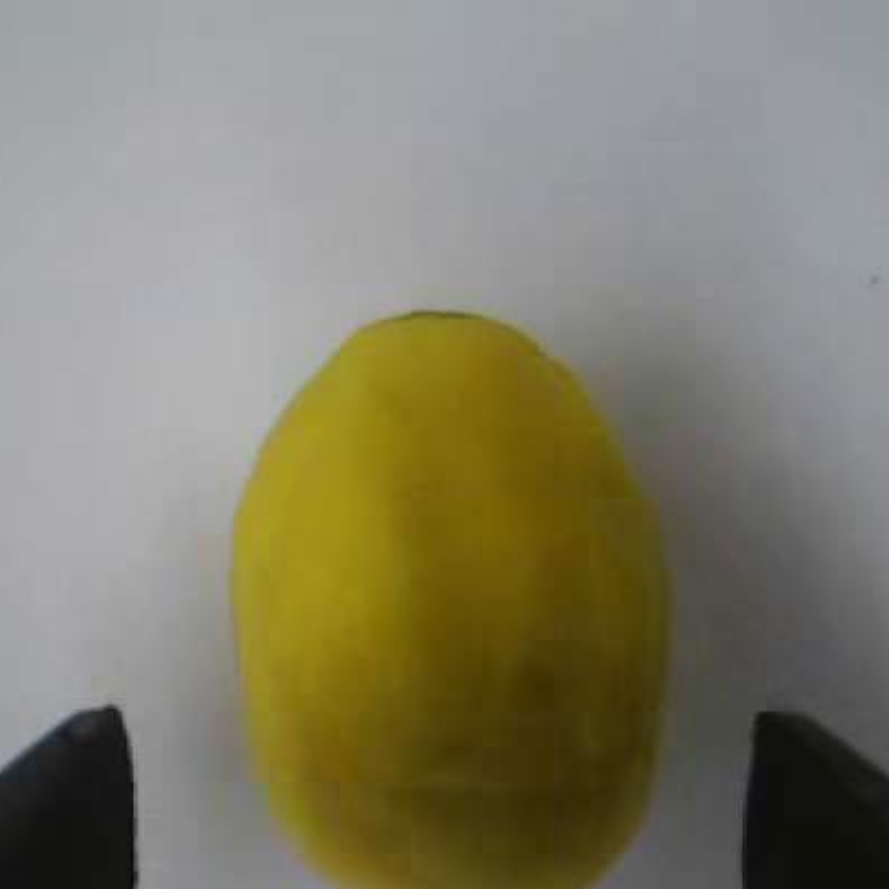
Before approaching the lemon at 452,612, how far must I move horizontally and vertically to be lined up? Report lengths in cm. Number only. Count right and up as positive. [0.1, 2.7]
